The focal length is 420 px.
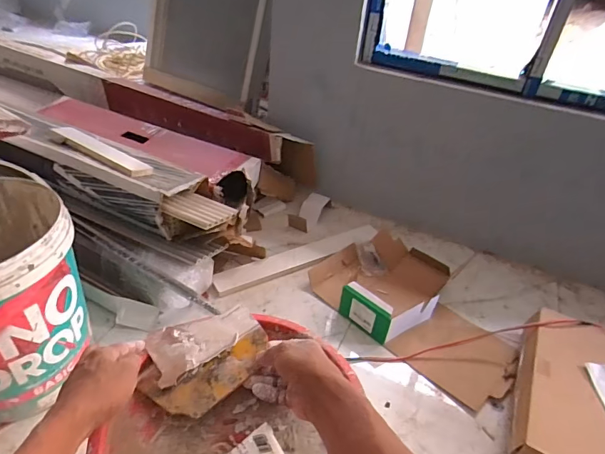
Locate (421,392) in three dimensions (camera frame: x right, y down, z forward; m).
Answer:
(0.254, 0.354, 0.905)

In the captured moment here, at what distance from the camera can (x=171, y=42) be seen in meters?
2.091

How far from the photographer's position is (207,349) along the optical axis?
1.700 feet

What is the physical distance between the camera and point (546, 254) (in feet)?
4.478

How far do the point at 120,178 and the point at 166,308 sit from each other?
13.58 inches

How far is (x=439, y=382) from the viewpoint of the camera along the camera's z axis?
0.935 m

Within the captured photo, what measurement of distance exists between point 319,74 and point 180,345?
1066 millimetres

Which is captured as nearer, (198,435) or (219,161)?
(198,435)

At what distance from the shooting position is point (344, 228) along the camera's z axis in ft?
4.409

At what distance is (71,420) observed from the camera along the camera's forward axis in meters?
0.362

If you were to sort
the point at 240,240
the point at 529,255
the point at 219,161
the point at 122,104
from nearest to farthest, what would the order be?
the point at 240,240, the point at 219,161, the point at 529,255, the point at 122,104

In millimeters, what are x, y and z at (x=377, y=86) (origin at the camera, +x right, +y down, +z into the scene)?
(230, -429, 1294)

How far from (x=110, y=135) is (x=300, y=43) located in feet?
2.196

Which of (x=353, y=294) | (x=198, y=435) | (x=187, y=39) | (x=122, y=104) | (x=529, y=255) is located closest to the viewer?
(x=198, y=435)

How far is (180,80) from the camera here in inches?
83.48

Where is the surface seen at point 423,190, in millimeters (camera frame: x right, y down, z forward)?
(387, -115, 1353)

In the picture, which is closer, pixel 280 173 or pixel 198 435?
pixel 198 435

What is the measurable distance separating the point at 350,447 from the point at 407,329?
27.71 inches

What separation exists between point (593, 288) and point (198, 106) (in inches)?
53.03

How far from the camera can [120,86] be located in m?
1.615

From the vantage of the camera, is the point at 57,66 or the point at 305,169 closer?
the point at 305,169

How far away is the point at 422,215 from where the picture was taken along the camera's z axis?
136.9cm

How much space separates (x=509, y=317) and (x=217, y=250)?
0.791 metres
